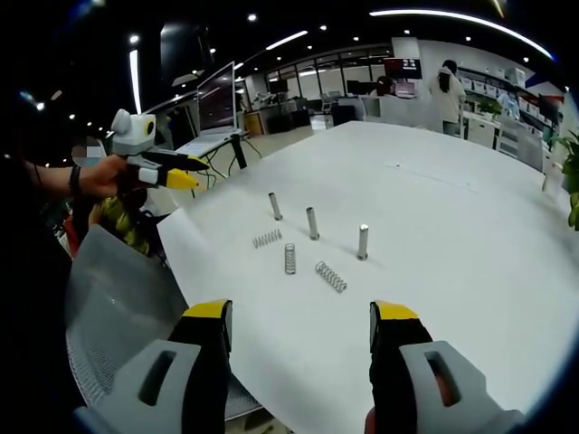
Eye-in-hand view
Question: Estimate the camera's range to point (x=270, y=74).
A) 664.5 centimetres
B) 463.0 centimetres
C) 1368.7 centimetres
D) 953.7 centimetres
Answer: B

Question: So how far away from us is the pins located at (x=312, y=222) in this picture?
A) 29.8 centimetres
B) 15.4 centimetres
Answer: A

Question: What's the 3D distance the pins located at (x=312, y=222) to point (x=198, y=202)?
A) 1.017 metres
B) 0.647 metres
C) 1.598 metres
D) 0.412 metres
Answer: D

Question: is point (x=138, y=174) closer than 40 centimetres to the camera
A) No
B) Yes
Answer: B

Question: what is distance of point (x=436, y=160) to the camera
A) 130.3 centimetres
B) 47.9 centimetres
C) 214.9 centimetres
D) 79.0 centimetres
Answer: B

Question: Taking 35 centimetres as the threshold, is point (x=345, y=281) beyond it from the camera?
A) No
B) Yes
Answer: A

